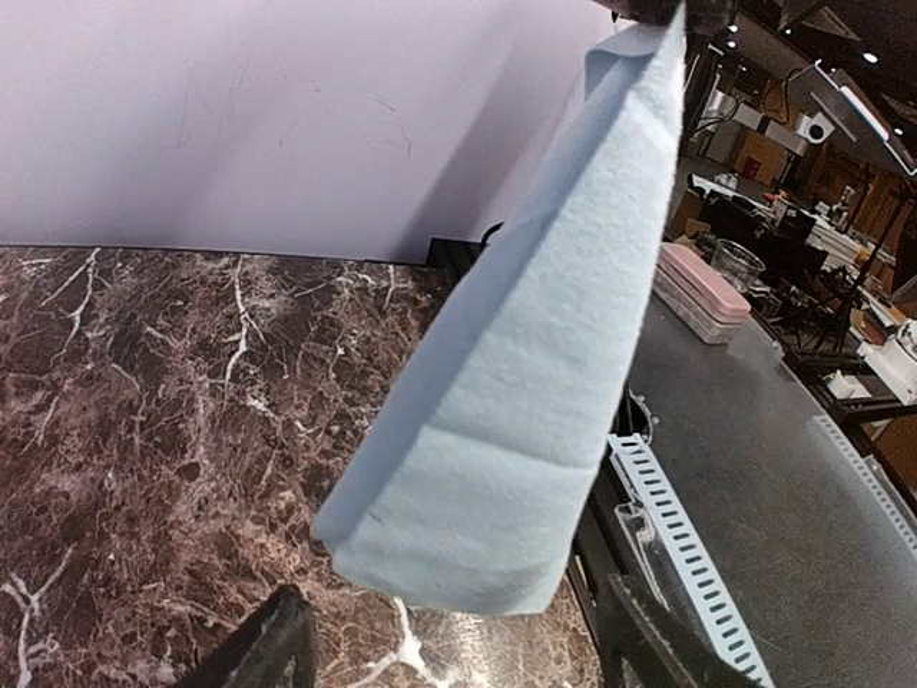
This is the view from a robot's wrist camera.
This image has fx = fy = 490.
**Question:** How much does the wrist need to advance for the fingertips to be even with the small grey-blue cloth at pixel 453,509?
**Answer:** 7 mm

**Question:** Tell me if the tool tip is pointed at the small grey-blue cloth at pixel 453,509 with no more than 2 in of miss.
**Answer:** yes

